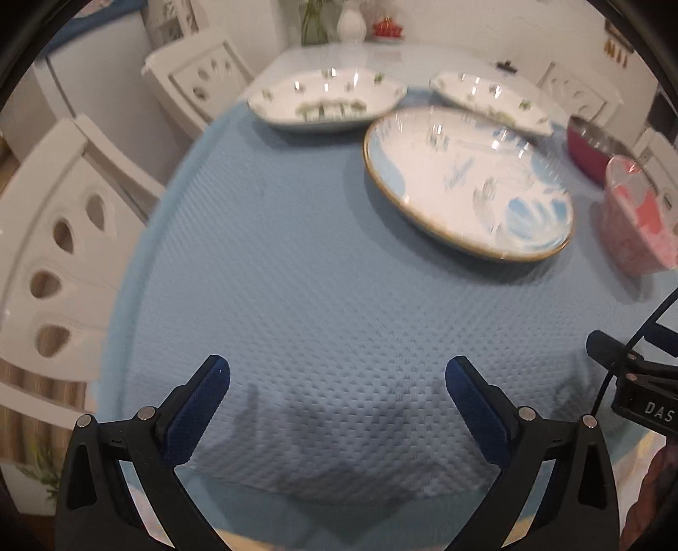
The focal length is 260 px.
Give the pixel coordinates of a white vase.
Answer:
(351, 21)

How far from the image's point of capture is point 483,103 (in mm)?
277

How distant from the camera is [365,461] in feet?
0.375

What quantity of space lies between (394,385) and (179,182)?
0.278m

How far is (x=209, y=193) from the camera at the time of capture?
21.7 cm

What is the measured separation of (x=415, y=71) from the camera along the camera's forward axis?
1.229 ft

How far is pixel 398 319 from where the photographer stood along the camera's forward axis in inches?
5.95

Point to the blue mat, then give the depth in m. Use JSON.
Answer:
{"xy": [296, 296], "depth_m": 0.163}

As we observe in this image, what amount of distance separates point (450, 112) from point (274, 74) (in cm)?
41.9

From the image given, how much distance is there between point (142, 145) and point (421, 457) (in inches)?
32.44

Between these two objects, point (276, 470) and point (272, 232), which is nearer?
point (276, 470)

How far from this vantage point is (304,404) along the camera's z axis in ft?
0.433

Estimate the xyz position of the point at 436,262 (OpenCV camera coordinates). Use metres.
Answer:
(0.068, -0.013, 0.167)

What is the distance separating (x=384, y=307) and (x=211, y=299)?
0.380 feet

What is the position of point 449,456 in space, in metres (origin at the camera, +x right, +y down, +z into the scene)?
(0.063, 0.097, 0.110)

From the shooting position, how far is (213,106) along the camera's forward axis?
39.0 cm

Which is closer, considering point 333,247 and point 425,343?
point 425,343

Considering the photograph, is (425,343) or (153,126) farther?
(153,126)

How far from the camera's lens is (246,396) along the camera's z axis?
0.135 metres
